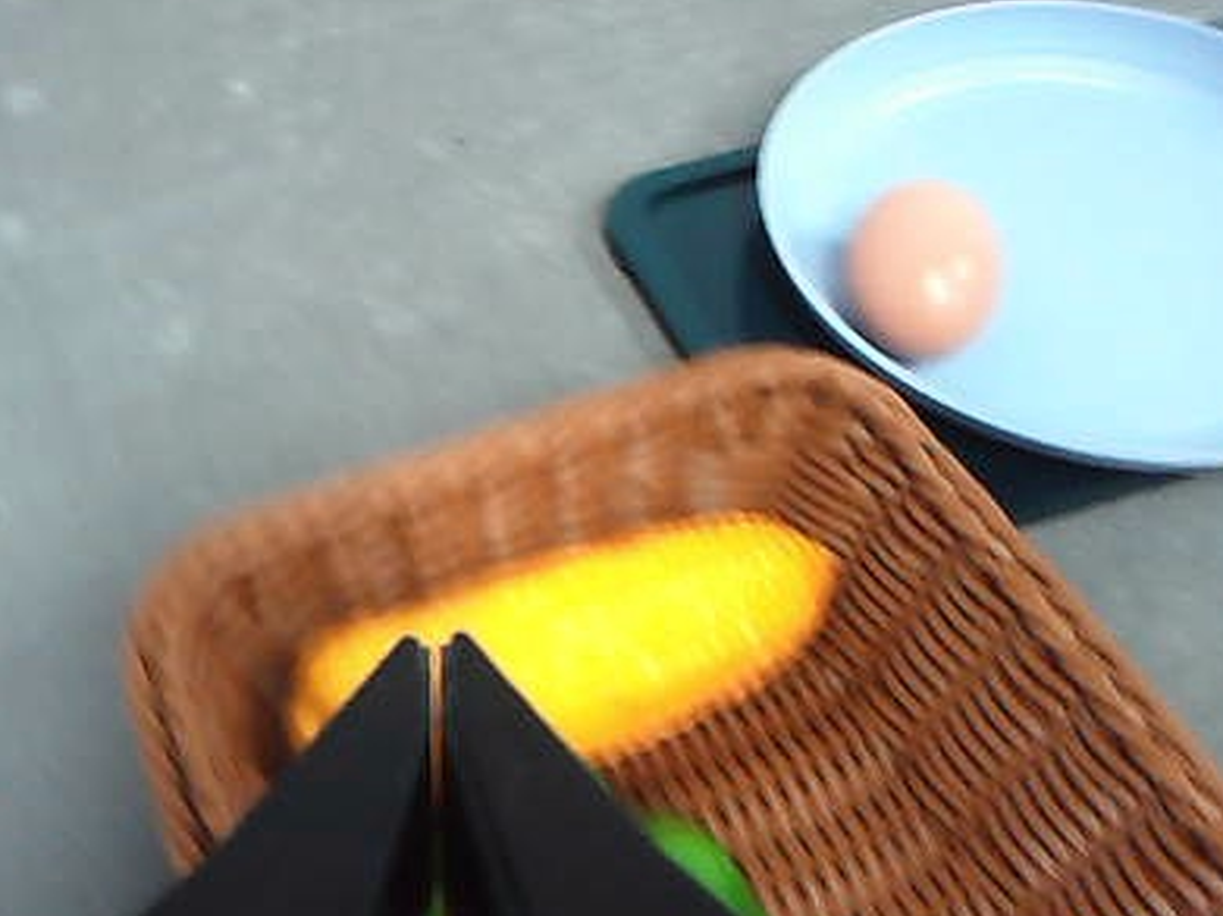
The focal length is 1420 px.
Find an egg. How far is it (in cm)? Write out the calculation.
Location: (926, 258)
Edge pixels: (849, 281), (1001, 256)
Size in pixels = sqrt((1001 - 849)**2 + (281 - 256)**2) = 154 px
True size ~ 4.6 cm
Depth = focal length * true size / size in pixels = 1420 * 4.6 / 154 = 42.4 cm
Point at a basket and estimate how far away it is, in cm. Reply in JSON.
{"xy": [989, 839], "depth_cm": 32.7}
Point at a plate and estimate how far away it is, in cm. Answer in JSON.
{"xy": [1205, 205], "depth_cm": 49.1}
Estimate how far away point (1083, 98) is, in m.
0.526
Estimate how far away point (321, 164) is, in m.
0.518
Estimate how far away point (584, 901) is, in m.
0.082
